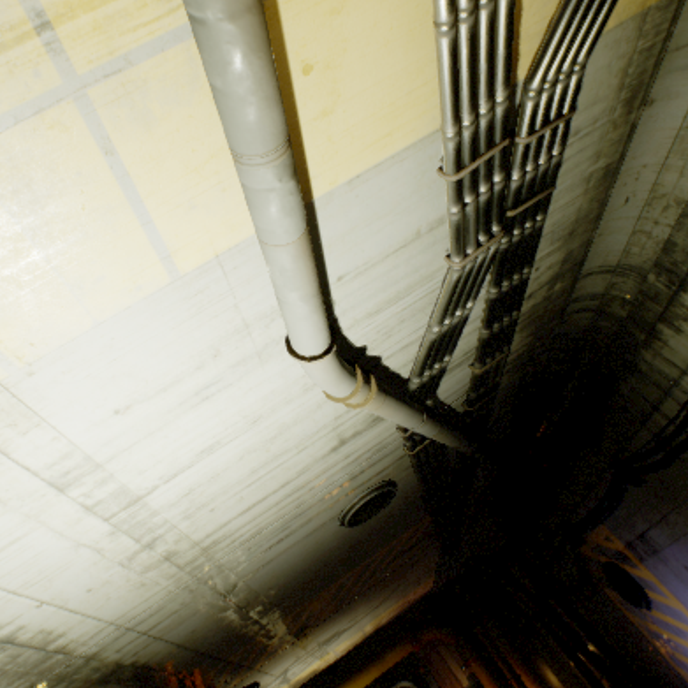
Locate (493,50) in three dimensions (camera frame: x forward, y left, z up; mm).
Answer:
(2733, -685, 1389)

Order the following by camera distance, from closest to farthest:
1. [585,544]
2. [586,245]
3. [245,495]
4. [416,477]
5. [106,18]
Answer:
1. [106,18]
2. [245,495]
3. [586,245]
4. [416,477]
5. [585,544]

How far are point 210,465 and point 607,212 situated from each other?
4.00 metres

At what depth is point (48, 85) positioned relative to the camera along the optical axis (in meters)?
1.77

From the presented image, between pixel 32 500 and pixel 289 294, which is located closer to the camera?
pixel 289 294

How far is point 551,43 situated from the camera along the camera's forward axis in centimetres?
305

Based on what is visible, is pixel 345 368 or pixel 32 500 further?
pixel 345 368

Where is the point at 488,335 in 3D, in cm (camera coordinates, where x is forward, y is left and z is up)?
(527, -126, 9)

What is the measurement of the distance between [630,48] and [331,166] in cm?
222

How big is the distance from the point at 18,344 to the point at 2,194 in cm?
76

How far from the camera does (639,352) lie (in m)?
6.44

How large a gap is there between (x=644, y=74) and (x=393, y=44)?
2.33m

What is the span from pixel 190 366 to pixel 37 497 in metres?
1.23

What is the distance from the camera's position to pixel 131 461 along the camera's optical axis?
3539 mm

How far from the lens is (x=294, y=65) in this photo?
2304 millimetres

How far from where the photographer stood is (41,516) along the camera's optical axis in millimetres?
3366

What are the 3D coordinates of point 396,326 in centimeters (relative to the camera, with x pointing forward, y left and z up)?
(439, -38, 14)

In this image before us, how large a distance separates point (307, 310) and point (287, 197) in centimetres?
80

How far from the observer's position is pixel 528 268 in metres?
4.77

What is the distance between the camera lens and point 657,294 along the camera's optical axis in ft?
18.9

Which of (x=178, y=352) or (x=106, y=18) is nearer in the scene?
(x=106, y=18)

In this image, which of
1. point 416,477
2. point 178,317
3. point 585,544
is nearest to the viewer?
point 178,317

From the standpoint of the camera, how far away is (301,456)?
198 inches
